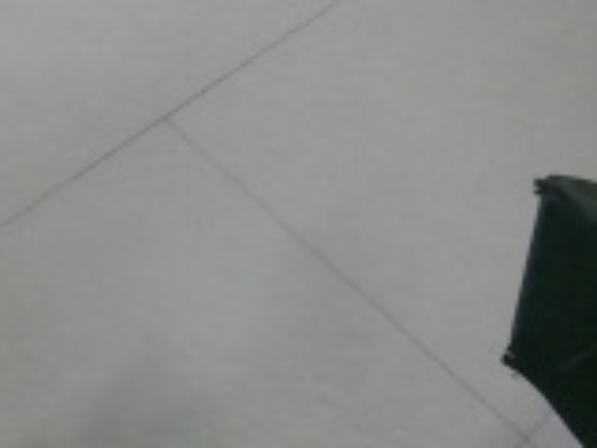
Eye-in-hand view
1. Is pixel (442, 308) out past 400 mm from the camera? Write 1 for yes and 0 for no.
0
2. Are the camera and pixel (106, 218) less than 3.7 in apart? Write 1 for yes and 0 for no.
0
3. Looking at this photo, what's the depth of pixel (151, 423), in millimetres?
131
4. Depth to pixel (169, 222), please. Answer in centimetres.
15.4
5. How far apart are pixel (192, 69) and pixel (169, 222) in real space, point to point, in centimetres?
4.0
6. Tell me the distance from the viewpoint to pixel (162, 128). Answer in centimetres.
16.7
